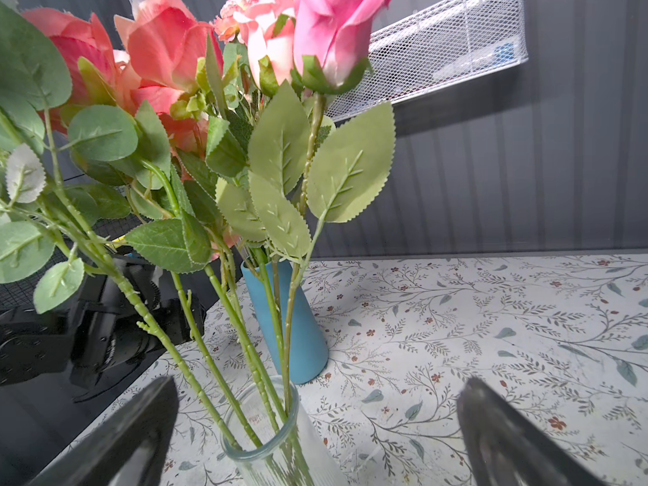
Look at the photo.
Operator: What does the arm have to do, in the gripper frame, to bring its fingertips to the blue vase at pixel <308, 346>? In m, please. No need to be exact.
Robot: It's 0.01 meters to the left, 0.29 meters down and 0.28 meters forward.
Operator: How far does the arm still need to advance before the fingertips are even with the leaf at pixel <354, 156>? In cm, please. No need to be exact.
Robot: Approximately 10 centimeters.
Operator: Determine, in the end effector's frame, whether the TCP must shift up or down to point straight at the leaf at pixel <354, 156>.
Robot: In the tool frame, the vertical direction toward the leaf at pixel <354, 156> is up.
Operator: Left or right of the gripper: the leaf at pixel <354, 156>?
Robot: Right.
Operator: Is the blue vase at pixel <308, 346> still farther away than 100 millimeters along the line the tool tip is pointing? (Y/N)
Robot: Y
